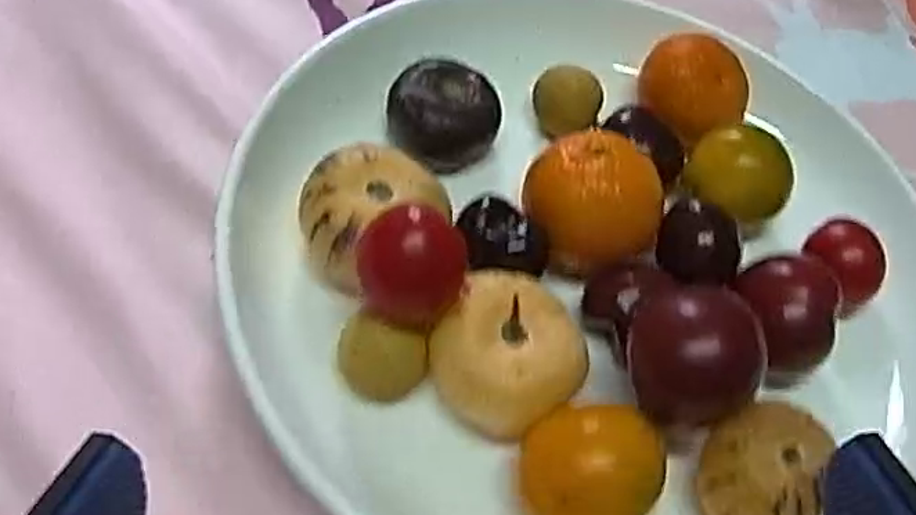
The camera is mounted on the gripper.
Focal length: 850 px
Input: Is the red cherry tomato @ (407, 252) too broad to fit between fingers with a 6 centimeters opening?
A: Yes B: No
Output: B: No
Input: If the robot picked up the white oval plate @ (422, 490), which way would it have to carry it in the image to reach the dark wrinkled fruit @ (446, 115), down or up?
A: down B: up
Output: B: up
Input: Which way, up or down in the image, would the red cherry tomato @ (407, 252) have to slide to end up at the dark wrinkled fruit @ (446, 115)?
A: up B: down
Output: A: up
